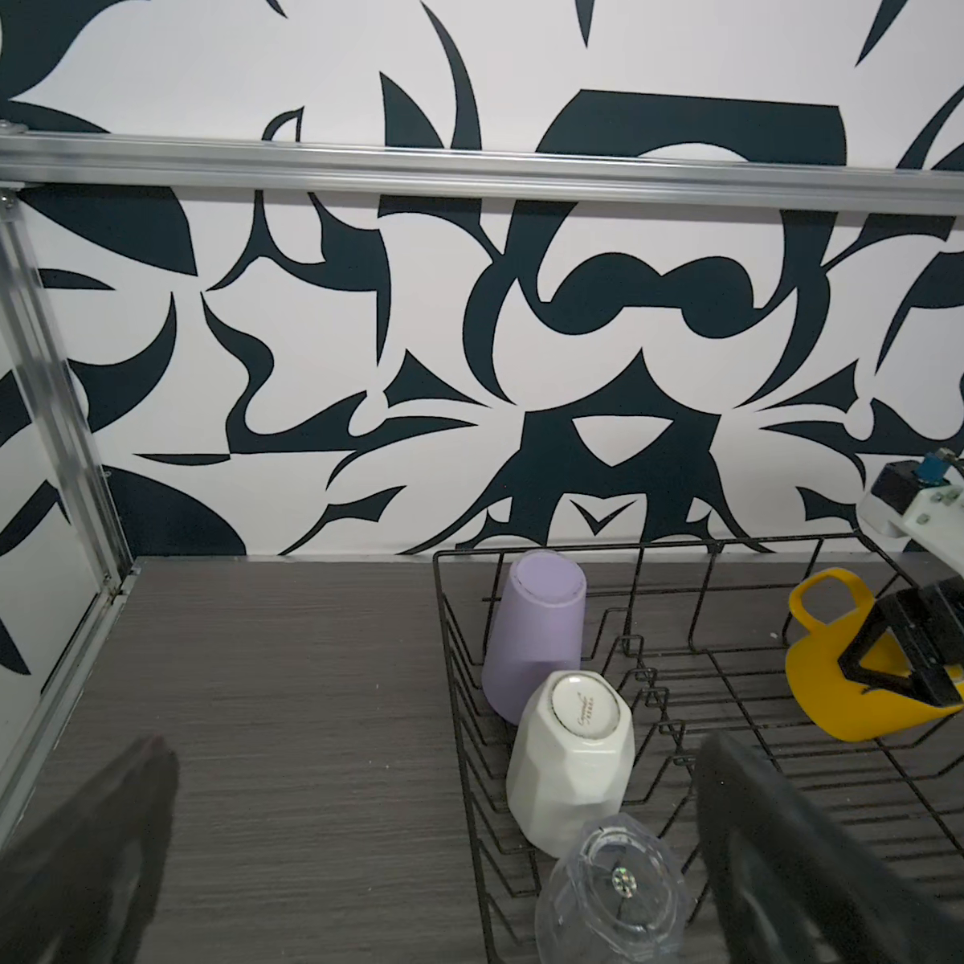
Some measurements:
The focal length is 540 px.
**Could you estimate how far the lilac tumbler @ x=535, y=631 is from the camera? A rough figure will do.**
42 cm

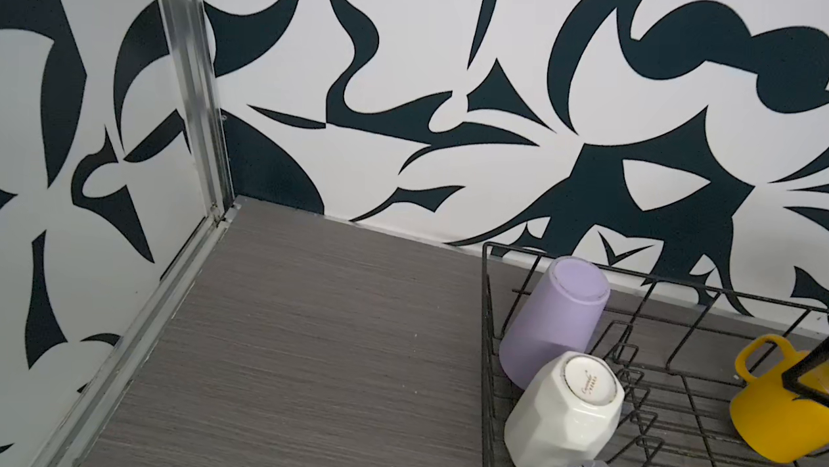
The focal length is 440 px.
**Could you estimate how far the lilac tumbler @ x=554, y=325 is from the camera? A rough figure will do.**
42 cm

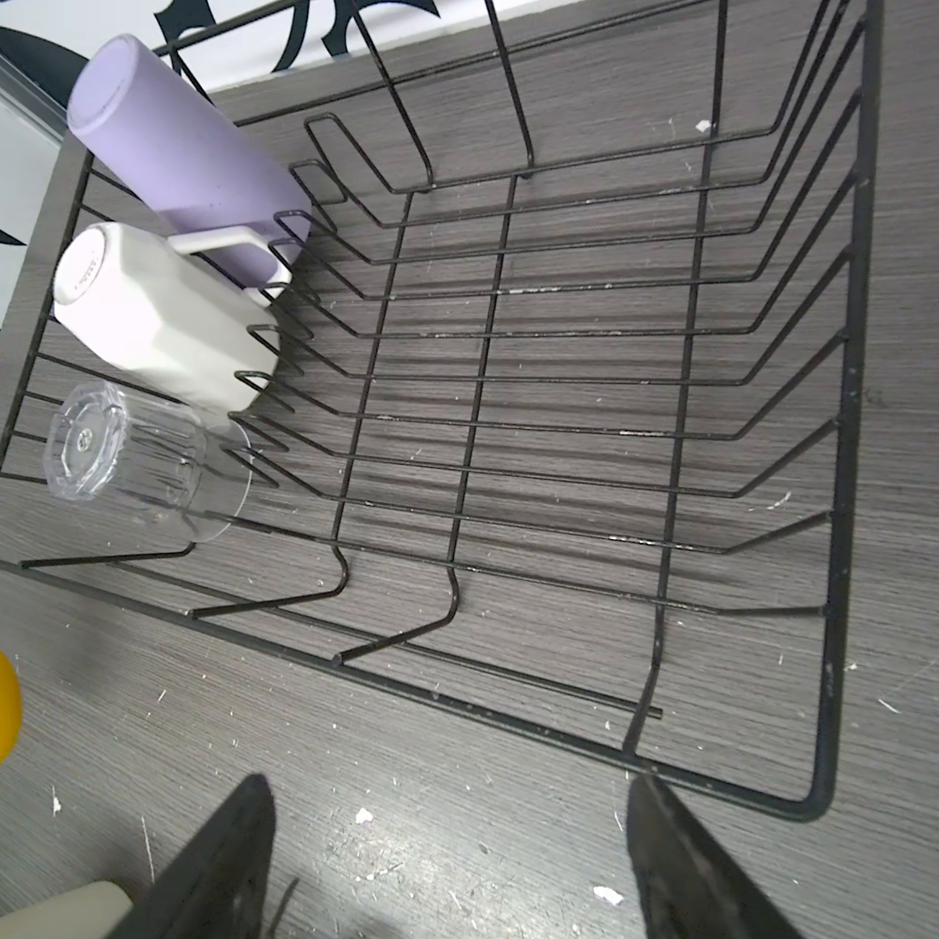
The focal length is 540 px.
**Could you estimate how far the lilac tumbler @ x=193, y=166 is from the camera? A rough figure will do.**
31 cm

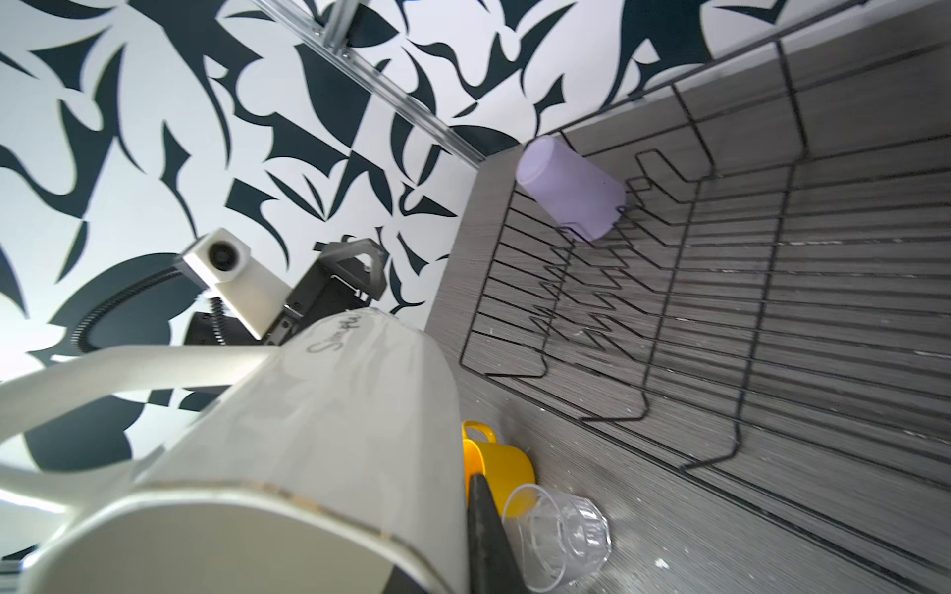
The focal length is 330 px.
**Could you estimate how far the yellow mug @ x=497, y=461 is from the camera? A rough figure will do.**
40 cm

